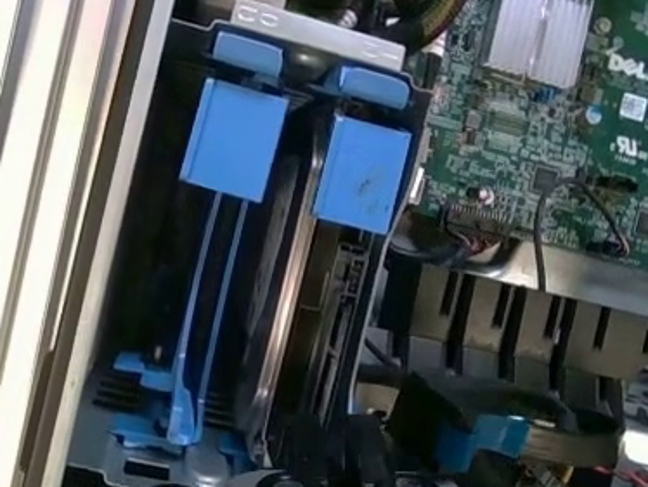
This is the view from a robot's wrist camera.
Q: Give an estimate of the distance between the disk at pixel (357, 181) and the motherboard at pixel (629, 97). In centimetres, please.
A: 22.4cm
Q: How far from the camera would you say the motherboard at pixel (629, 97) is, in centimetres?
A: Estimated at 33.7cm.
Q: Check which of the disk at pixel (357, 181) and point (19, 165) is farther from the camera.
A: Point (19, 165) lies farther out.
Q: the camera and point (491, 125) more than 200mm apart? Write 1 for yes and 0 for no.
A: 1
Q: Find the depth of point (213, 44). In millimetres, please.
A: 160mm from the camera.
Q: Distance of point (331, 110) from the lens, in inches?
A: It's 6.9in away.
